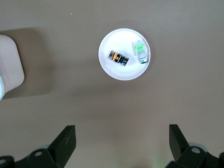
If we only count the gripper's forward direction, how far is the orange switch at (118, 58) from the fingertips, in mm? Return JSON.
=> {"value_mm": 393}
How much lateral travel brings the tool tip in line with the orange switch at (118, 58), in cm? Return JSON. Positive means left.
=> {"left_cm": 3.4}
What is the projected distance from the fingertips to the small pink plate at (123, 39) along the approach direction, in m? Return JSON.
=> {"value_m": 0.421}
